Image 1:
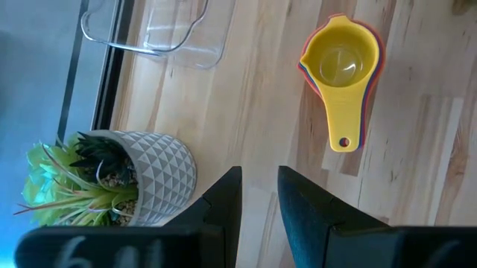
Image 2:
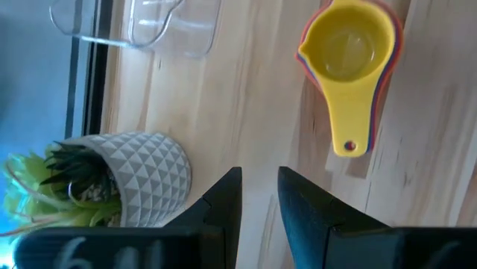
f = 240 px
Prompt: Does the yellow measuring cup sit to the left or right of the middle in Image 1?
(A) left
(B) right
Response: B

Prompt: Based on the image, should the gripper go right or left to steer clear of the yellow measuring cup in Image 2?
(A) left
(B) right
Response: A

